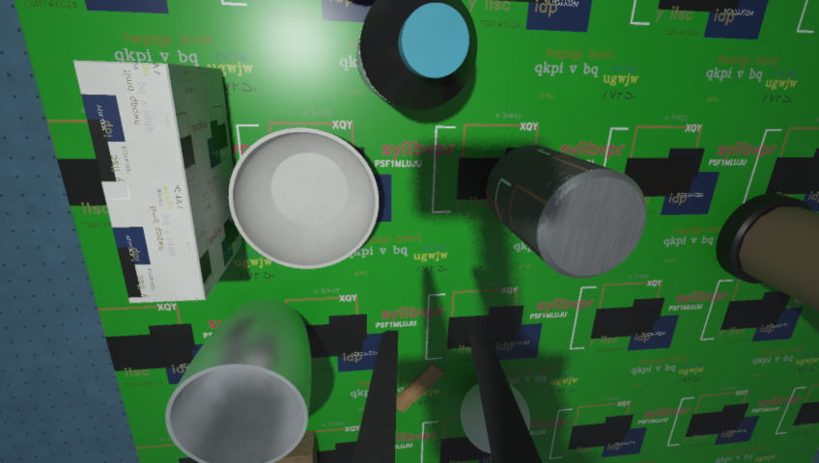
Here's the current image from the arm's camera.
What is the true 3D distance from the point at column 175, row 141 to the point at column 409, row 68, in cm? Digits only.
13.2
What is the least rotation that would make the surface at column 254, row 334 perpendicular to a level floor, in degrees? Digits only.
3
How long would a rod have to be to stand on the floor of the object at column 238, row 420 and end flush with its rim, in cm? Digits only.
10.2
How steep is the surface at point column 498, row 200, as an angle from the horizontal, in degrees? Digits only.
90
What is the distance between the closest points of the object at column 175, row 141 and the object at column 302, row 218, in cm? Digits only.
0.5
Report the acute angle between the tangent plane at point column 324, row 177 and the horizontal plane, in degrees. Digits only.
0
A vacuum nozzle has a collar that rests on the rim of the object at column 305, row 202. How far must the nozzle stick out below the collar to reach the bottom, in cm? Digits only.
3.6
